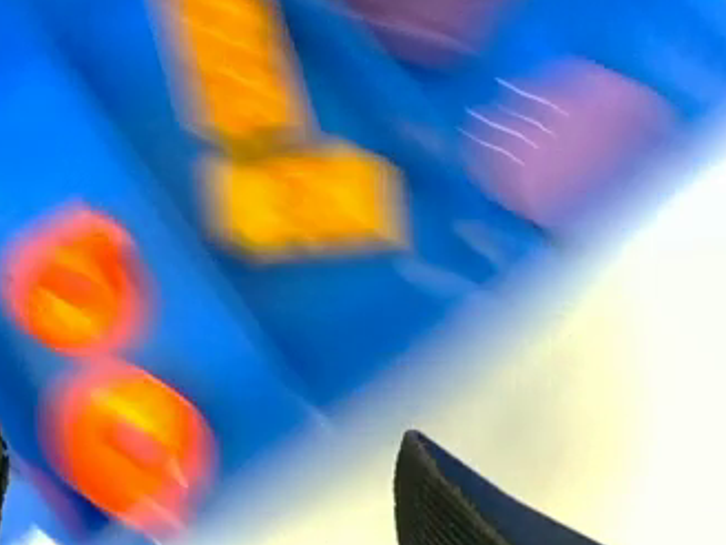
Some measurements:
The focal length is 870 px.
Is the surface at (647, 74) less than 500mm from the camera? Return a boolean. true
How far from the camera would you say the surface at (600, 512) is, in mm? approx. 320mm
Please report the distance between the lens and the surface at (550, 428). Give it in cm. approx. 32.5cm
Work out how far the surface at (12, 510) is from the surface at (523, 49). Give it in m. approx. 0.256m
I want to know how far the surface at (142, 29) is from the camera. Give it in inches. approx. 13.5in
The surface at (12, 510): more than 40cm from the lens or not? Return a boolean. false
